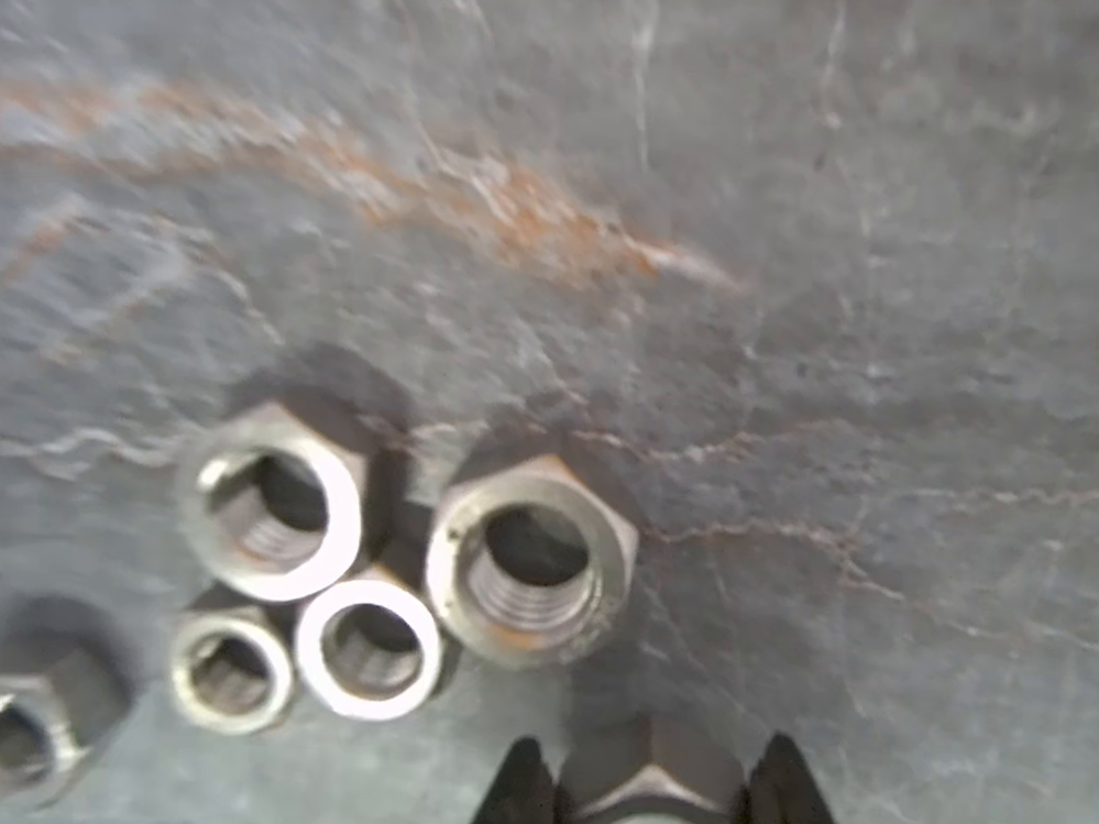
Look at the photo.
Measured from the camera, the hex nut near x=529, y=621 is 94 mm away.
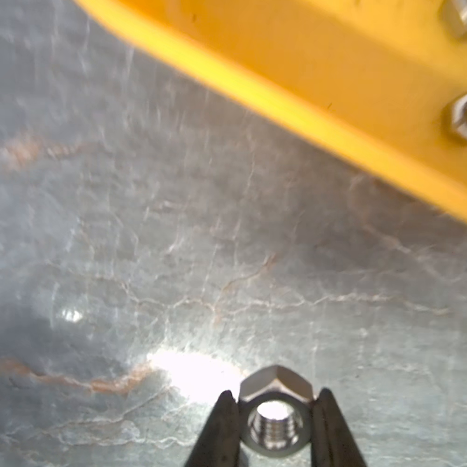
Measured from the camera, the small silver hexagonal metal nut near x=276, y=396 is 88 mm away.
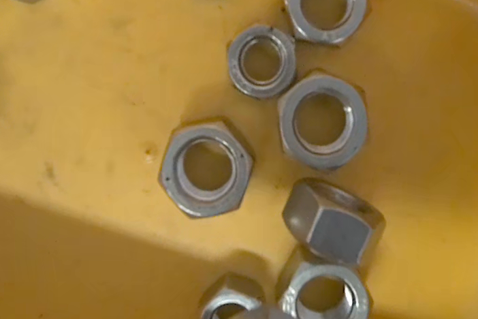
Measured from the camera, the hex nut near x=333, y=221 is 121 mm away.
